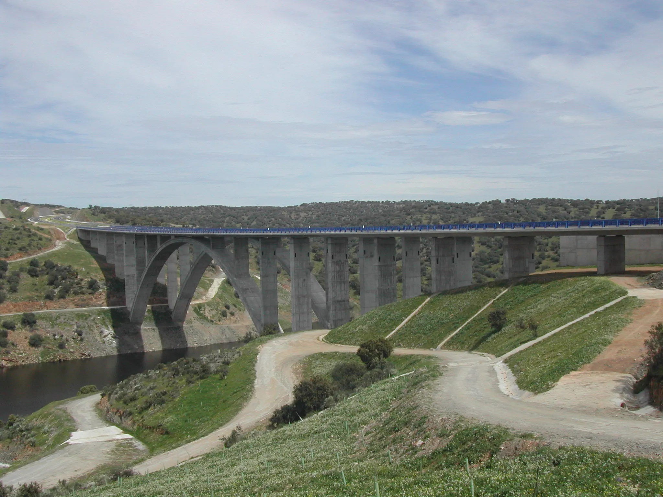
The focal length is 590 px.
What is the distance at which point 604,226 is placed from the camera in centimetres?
4419

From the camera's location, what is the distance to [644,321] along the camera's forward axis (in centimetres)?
3075

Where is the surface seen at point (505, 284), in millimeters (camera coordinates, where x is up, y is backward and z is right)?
(-3087, -50188, 14720)

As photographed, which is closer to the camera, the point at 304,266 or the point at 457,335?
the point at 457,335

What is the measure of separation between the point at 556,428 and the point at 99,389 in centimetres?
6236

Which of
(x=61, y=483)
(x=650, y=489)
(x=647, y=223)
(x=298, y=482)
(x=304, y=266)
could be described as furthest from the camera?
(x=304, y=266)

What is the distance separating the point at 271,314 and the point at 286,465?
55.7 meters

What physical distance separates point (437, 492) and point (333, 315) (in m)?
55.7

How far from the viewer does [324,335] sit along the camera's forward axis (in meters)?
62.4

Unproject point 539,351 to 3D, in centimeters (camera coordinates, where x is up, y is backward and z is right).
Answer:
(-544, -3117, 1095)

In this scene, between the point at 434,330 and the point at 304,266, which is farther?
the point at 304,266

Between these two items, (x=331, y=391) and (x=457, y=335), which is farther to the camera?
(x=457, y=335)

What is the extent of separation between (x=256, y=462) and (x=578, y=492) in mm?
13491

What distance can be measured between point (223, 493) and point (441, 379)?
13.5 m

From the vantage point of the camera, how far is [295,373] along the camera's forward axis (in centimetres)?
4609

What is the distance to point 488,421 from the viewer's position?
19328mm

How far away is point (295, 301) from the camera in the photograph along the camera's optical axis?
71.9 m

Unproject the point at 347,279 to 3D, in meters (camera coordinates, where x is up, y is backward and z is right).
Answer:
(-3.63, -69.44, 1.92)

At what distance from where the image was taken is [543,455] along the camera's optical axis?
15.2 meters

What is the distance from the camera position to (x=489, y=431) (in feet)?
58.4

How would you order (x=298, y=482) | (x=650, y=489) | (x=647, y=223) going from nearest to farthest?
(x=650, y=489) → (x=298, y=482) → (x=647, y=223)

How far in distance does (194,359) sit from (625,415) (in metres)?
49.7

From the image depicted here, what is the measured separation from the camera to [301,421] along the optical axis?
30.2 metres
